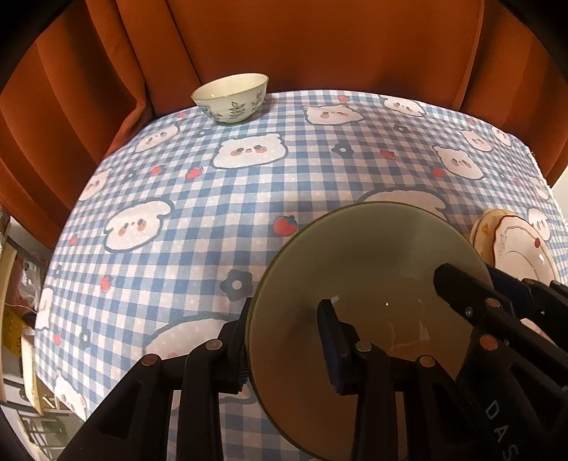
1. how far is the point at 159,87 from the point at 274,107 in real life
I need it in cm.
26.0 centimeters
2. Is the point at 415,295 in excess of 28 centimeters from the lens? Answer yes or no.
no
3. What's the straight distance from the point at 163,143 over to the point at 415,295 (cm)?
42.8 centimeters
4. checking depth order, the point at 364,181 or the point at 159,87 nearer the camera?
the point at 364,181
